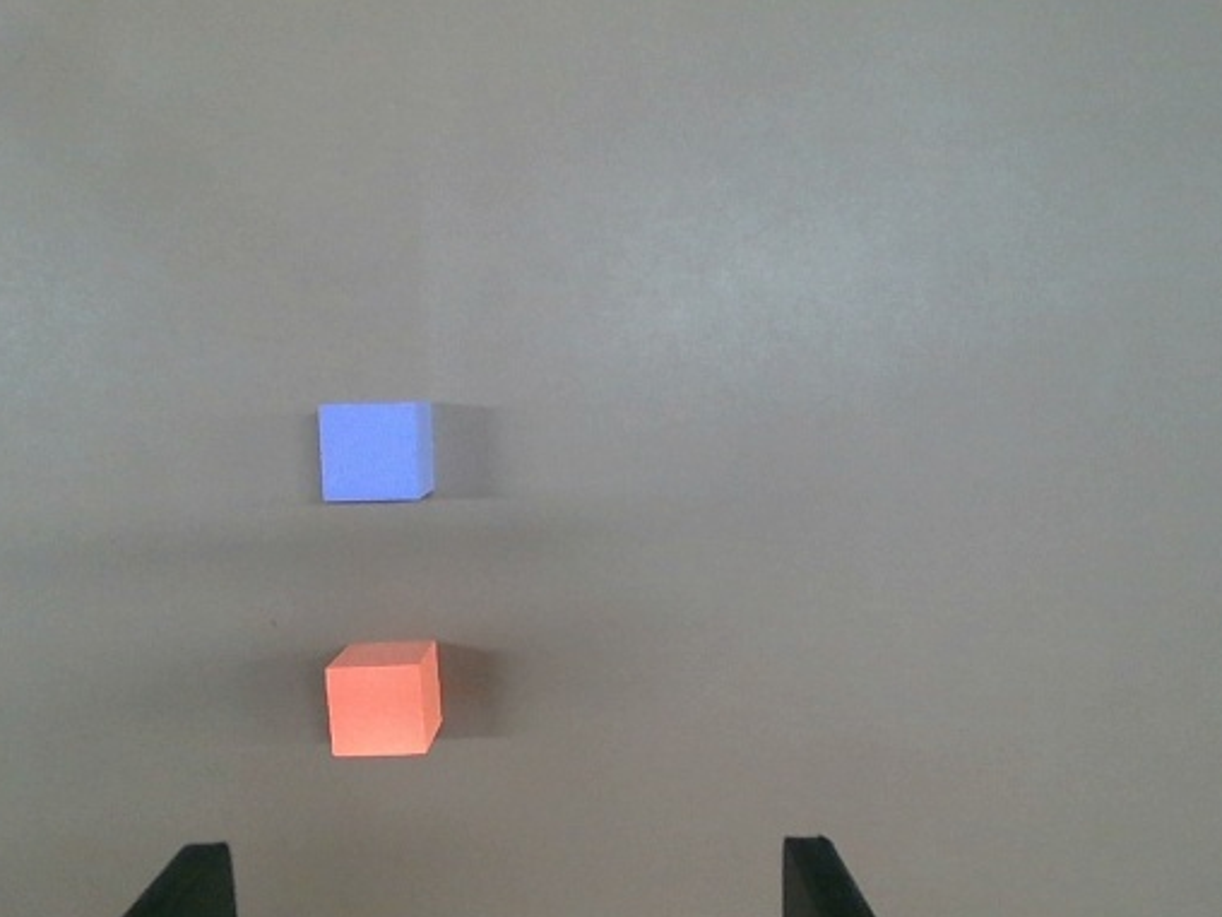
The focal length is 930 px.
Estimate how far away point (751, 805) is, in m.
0.66
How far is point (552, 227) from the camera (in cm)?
60.6
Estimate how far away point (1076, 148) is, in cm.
58.5
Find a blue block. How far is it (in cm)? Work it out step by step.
Pixel: (376, 446)
Opposite edges: (321, 452), (431, 452)
Span in pixels = 431 − 321 = 110 px
Physical span ≈ 6.7 cm
Depth = focal length × physical span / span in pixels = 930 × 6.7 / 110 = 56.6 cm
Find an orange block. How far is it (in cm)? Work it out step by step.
Pixel: (381, 682)
Opposite edges: (381, 642), (386, 755)
Span in pixels = √((386 − 381)² + (755 − 642)²) = 113 px
Physical span ≈ 7.5 cm
Depth = focal length × physical span / span in pixels = 930 × 7.5 / 113 = 61.7 cm
